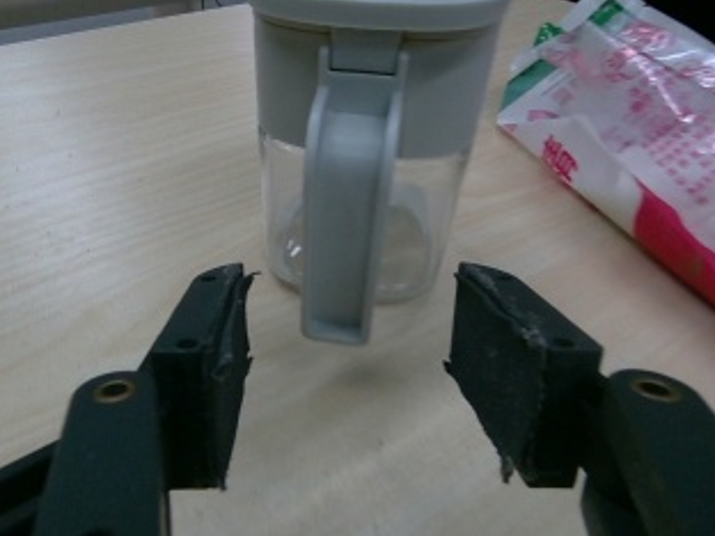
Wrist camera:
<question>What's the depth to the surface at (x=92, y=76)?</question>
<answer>13.2 inches</answer>
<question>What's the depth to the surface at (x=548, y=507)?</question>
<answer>5.7 inches</answer>
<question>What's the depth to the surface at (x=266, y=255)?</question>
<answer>8.0 inches</answer>
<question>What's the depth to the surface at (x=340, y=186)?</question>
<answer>5.1 inches</answer>
